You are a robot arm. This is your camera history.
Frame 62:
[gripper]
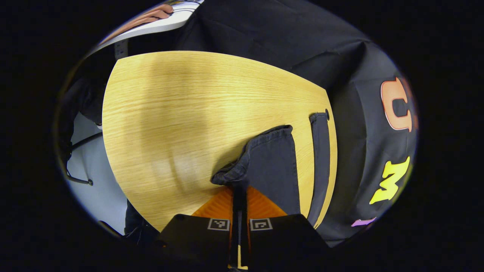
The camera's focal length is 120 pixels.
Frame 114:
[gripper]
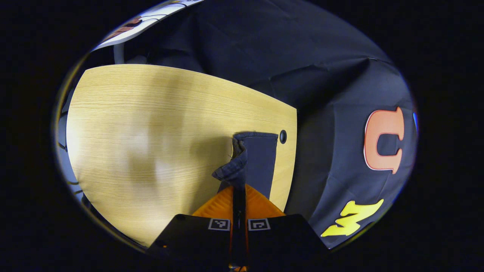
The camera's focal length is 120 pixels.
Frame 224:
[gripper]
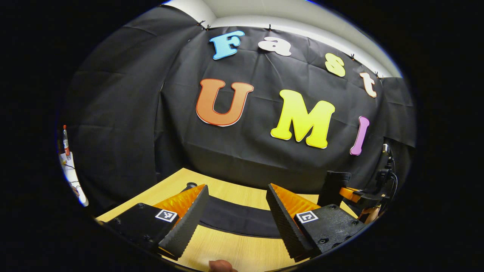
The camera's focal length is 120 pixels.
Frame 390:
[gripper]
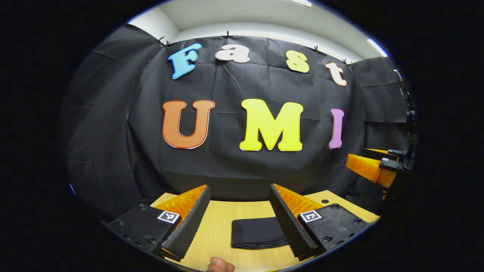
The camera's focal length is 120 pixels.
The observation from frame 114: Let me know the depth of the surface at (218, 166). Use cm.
25.4 cm
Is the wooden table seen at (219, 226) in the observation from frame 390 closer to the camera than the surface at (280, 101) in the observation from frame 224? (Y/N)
Y
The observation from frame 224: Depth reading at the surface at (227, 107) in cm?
62.8 cm
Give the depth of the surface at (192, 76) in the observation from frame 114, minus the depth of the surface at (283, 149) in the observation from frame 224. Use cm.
-39.5 cm
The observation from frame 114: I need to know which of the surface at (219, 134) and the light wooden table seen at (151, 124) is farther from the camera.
the surface at (219, 134)
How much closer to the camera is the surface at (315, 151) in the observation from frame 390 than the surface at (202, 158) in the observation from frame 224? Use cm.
9.2 cm
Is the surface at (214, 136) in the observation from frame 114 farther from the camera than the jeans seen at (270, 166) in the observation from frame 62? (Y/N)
Y
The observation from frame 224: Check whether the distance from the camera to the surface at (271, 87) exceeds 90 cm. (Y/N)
N
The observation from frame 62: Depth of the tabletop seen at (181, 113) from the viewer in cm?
11.3 cm
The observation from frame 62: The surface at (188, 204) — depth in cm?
10.7 cm
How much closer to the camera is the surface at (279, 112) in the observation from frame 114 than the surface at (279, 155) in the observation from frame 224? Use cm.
18.5 cm
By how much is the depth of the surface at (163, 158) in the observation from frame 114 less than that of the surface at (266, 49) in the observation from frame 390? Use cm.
40.8 cm
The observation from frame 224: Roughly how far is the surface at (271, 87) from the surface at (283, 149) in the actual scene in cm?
37.6 cm
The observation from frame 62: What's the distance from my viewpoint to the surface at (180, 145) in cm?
11.1 cm
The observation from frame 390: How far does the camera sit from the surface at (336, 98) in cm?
56.9 cm
